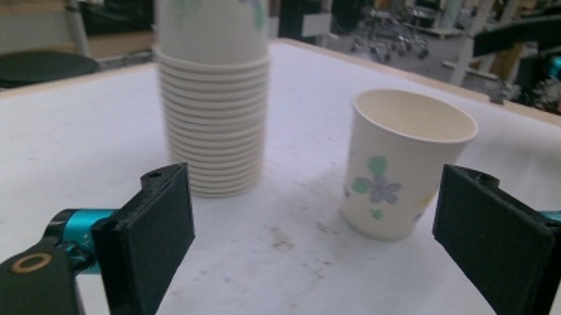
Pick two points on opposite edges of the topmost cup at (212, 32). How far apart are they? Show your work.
True size ≈ 6.3 cm
Edge pixels: (157, 32), (267, 32)
Size in the image = 267 - 157 = 110 px
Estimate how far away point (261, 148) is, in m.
0.242
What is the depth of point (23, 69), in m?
0.939
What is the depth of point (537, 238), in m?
0.059
